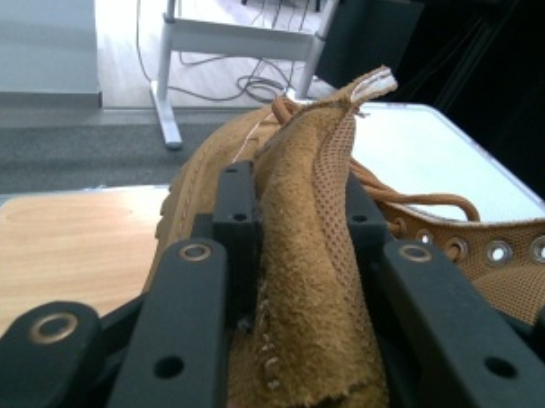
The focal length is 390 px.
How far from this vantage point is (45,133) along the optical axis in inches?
57.14

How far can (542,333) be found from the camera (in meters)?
0.06

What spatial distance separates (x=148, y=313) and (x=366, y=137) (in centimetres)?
42.5

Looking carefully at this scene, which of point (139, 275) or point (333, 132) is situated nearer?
point (333, 132)

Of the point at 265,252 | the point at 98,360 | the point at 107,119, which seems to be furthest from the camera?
the point at 107,119

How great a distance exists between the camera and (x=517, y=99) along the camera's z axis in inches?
58.60

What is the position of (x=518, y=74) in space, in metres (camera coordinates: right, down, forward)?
(0.912, -0.480, 1.463)

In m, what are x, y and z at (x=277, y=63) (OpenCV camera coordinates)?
(0.032, -0.894, 2.477)

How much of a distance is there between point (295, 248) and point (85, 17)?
1.65 m

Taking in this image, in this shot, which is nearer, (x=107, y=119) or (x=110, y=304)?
(x=110, y=304)

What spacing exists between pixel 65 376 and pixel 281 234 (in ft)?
0.15

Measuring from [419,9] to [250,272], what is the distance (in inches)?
70.88

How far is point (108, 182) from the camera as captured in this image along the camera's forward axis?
137.3 centimetres

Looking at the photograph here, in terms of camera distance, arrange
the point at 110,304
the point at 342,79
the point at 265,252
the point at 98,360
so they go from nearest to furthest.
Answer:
the point at 98,360, the point at 265,252, the point at 110,304, the point at 342,79

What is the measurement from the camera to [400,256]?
0.246 feet

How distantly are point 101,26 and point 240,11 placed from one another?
95.3 cm

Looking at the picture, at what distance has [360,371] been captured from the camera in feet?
0.22

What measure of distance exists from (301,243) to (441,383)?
0.04m

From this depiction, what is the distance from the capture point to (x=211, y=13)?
7.975 feet

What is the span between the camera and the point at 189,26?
64.84 inches

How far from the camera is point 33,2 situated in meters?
1.30

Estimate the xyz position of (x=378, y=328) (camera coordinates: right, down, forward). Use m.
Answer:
(0.021, 0.024, 0.077)

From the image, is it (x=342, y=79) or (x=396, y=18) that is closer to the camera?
(x=396, y=18)
